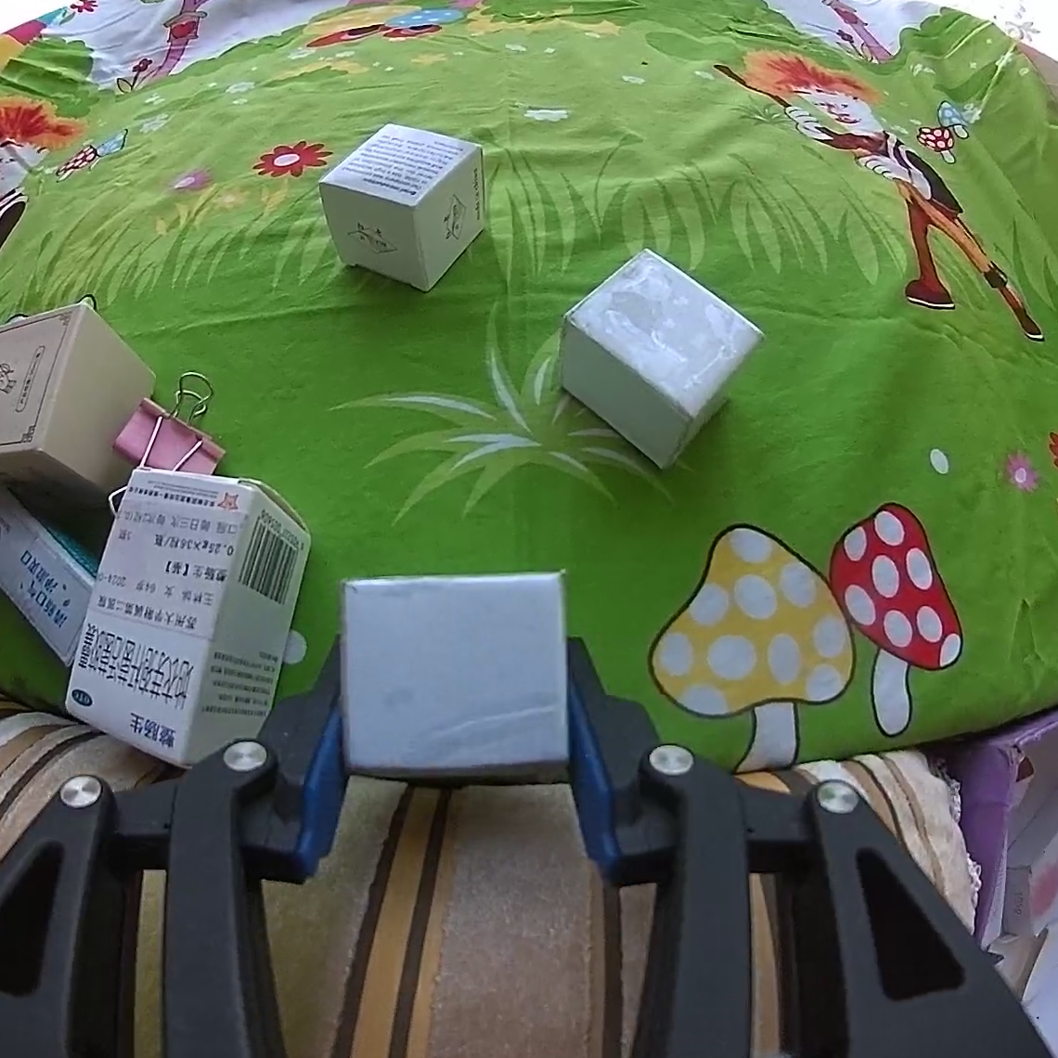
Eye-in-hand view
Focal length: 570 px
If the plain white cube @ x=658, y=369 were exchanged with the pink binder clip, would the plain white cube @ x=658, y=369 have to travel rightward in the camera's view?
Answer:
no
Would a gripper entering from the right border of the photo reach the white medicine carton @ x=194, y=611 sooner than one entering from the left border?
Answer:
no
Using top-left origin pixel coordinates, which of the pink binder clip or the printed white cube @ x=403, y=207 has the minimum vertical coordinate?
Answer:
the printed white cube
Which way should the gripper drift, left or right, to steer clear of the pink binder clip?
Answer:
right
